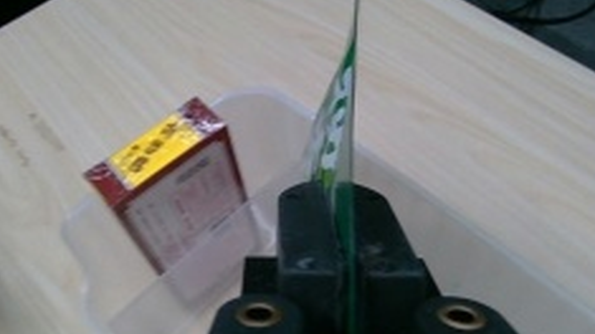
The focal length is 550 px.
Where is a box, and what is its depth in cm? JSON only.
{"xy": [168, 183], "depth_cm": 22.8}
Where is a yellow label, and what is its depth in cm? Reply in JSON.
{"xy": [168, 140], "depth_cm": 22.8}
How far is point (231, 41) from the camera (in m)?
0.441
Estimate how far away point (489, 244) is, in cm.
22.5
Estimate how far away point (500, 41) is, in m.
0.404
